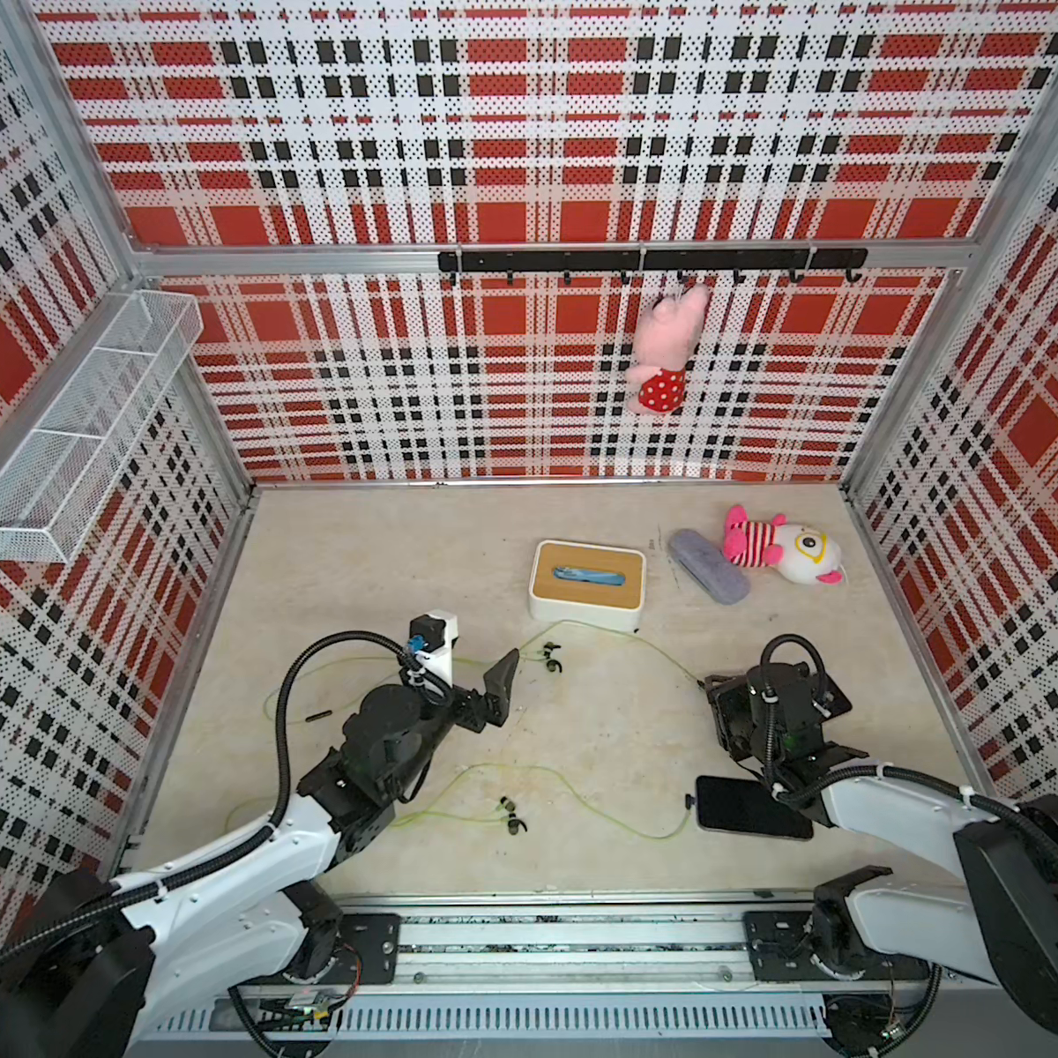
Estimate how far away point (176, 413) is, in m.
1.070
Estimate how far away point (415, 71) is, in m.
0.754
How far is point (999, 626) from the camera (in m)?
0.905
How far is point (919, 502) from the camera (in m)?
1.083
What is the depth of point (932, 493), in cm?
104.9
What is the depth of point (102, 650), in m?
0.872
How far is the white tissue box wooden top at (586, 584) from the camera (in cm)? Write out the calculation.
True size ≈ 18.6 cm
Edge pixels: (528, 576), (645, 593)
Apparent size = √((645 − 528)² + (593 − 576)²) = 118 px
Focal length ≈ 650 px
Distance from the camera = focal length × true size / apparent size = 650 × 18.6 / 118 = 102.5 cm
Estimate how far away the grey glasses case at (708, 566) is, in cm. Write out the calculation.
True size ≈ 17.3 cm
Edge pixels: (673, 530), (744, 602)
Apparent size = √((744 − 673)² + (602 − 530)²) = 101 px
Distance from the camera = focal length × true size / apparent size = 650 × 17.3 / 101 = 111.3 cm
